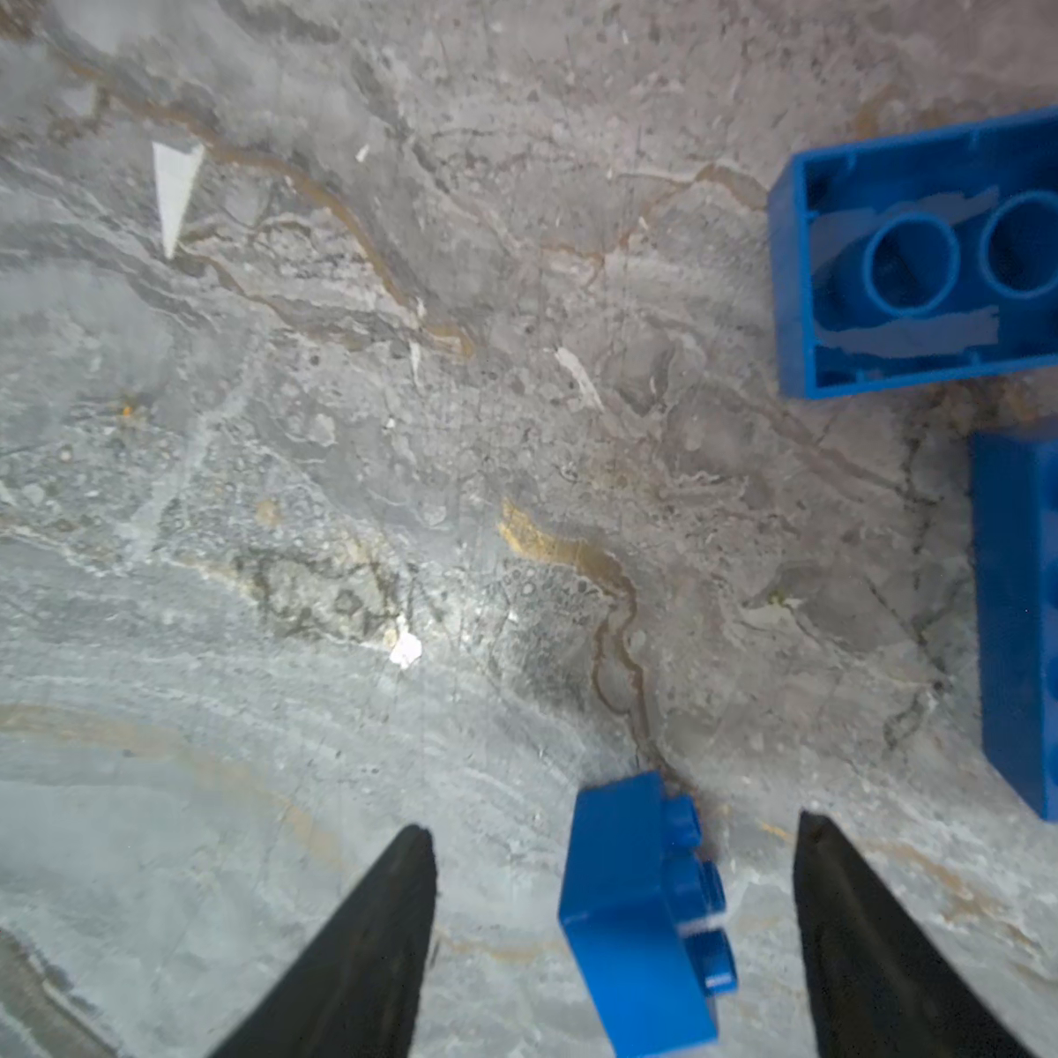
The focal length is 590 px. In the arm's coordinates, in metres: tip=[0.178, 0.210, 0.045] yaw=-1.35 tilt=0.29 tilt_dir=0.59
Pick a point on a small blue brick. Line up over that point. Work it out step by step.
Small blue brick: at (632, 917)
Where the gripper would land: (614, 733)
Gap right in the image ≈ 0.006 m
Gap up in the image ≈ -0.015 m
Image right, in the arm's axes = (cos(yaw), sin(yaw)) = (cos(-1.35), sin(-1.35)) = (0.219, -0.976)
Image up, in the arm's axes = (-sin(yaw), cos(yaw)) = (0.976, 0.219)
Move = gap right × image right + gap up × image up = 0.006 × (0.219, -0.976) + (-0.015) × (0.976, 0.219) = (-0.013, -0.009) m
New position = tip + move = (0.178, 0.210) + (-0.013, -0.009) = (0.165, 0.201) m
Distance to move = √((-0.013)² + (-0.009)²) = 0.016 m
Lined up before the move (within 0.02 m)? 0.016 < 0.02, so yes
